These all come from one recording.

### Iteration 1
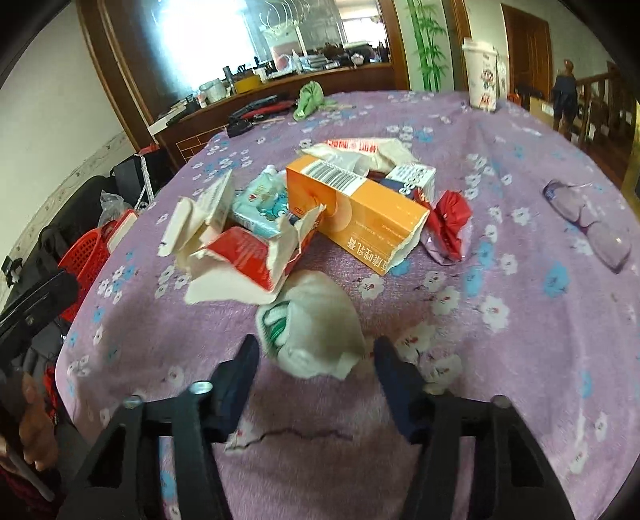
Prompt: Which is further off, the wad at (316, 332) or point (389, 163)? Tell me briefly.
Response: Looks like point (389, 163).

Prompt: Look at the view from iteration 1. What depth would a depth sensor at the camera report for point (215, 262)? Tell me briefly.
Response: Close to 11.6 centimetres.

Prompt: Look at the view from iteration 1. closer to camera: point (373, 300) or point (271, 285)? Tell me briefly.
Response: Point (271, 285) is closest.


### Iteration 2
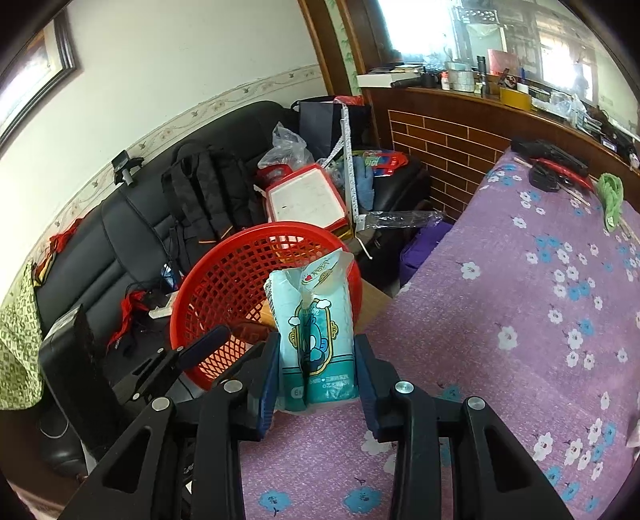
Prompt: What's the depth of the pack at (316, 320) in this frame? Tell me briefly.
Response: 11.2 centimetres from the camera.

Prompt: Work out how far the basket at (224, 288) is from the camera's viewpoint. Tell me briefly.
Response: Approximately 30.8 centimetres.

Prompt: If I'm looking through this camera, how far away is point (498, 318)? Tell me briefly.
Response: Estimated at 18.3 centimetres.


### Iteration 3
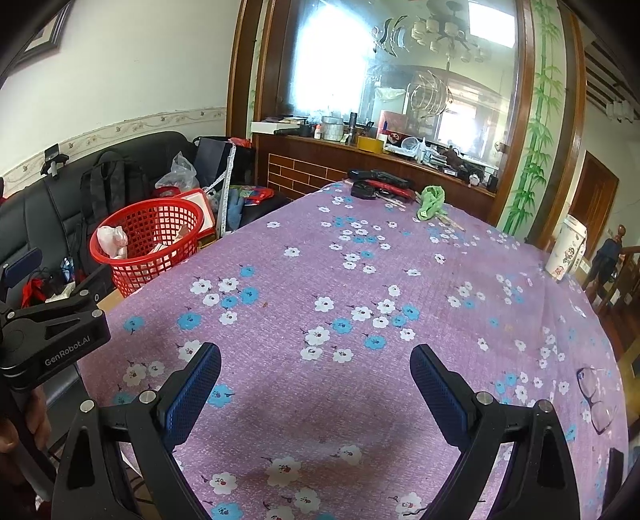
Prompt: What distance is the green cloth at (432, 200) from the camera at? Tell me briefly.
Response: Its depth is about 58.4 centimetres.

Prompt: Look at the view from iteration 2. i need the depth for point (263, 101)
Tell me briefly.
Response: It's 96.1 centimetres away.

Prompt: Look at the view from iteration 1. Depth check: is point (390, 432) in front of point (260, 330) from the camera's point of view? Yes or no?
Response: yes

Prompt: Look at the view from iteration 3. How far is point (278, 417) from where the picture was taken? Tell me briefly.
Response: I'd say 17.5 centimetres.

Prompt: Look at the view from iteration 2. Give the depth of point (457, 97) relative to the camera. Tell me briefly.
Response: The depth is 53.8 centimetres.

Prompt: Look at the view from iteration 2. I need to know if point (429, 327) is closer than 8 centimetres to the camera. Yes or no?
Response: no

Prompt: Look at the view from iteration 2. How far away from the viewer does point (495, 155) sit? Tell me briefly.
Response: Around 56.2 centimetres.

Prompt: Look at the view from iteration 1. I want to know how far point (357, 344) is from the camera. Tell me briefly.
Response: Close to 11.9 centimetres.

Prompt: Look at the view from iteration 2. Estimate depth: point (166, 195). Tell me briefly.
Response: Estimated at 68.7 centimetres.

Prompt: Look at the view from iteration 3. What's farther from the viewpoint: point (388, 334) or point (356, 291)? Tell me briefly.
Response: Point (356, 291) lies farther out.

